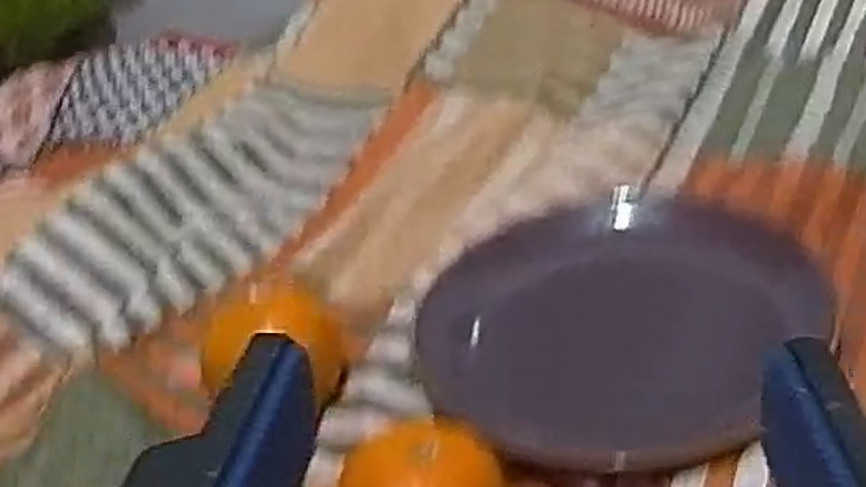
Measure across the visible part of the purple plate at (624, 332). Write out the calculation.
True size ≈ 19.2 cm
Edge pixels: (412, 333), (835, 333)
Size in the image = 835 − 412 = 423 px
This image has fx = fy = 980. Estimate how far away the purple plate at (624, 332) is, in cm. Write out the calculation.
Distance from the camera = focal length × true size / size in the image = 980 × 19.2 / 423 = 44.5 cm
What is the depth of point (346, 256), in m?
0.521
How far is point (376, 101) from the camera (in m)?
0.657
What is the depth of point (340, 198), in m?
0.578
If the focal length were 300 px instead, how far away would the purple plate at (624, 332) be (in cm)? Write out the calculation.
Distance from the camera = focal length × true size / size in the image = 300 × 19.2 / 423 = 13.6 cm
